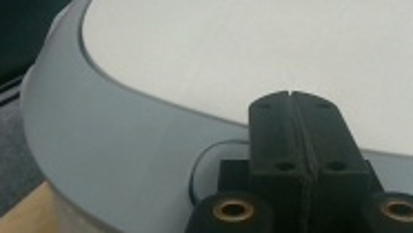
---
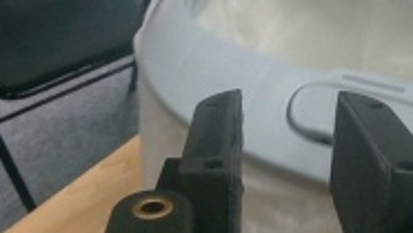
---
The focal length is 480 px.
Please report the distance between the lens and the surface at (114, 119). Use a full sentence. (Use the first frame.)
The picture puts the surface at (114, 119) at a depth of 130 millimetres.
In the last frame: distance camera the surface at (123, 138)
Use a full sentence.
From the lens, the surface at (123, 138) is about 1339 millimetres away.
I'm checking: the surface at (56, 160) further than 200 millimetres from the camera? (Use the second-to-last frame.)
Nope
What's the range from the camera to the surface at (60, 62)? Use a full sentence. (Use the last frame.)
The camera sees the surface at (60, 62) at a depth of 883 millimetres.
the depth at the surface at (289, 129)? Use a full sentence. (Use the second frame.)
The range from the camera to the surface at (289, 129) is 137 millimetres.
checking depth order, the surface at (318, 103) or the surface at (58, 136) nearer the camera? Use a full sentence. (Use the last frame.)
Between the surface at (318, 103) and the surface at (58, 136), the one more in the foreground is the surface at (318, 103).
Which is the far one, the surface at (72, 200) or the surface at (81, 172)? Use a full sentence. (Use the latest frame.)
Between the surface at (72, 200) and the surface at (81, 172), the greater distance from the camera belongs to the surface at (81, 172).
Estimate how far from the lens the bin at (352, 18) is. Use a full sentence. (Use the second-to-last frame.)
The distance between the lens and the bin at (352, 18) is 149 millimetres.
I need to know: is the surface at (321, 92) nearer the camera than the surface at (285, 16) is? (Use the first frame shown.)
Yep
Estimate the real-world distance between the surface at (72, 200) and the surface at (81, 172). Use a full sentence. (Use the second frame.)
The direct distance between the surface at (72, 200) and the surface at (81, 172) works out to 852 millimetres.
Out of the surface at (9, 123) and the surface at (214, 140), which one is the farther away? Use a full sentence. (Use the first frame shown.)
Between the surface at (9, 123) and the surface at (214, 140), the object deeper in the scene is the surface at (9, 123).
